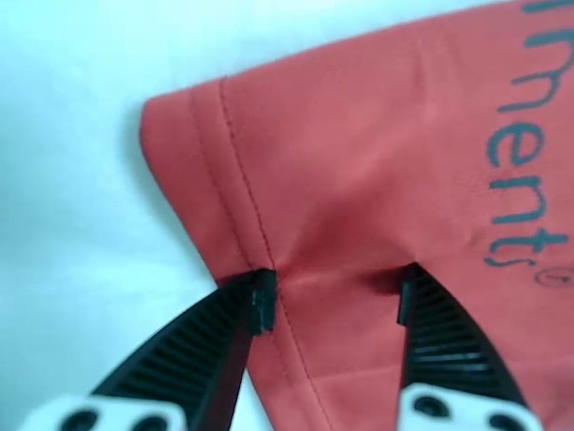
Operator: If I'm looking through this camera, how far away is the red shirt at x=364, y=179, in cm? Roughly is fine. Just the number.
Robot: 11
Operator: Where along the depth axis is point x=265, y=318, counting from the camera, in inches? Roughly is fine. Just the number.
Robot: 5
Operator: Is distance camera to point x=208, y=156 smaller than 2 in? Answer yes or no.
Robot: no
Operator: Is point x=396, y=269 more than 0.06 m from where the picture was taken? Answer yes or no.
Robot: yes
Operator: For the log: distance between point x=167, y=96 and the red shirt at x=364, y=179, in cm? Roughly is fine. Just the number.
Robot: 6
